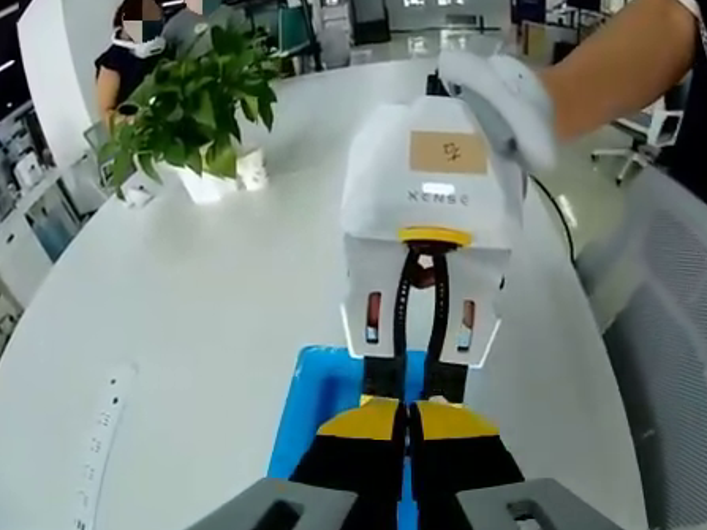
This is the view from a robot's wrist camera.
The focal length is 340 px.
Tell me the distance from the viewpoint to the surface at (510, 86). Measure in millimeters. ~95 mm
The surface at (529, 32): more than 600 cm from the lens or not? No
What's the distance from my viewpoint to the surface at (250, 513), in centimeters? ~4.8 cm
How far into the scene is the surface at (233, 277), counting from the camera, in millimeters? ~460 mm
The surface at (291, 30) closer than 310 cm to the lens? Yes
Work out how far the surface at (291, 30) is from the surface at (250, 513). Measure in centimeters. ~177.9 cm
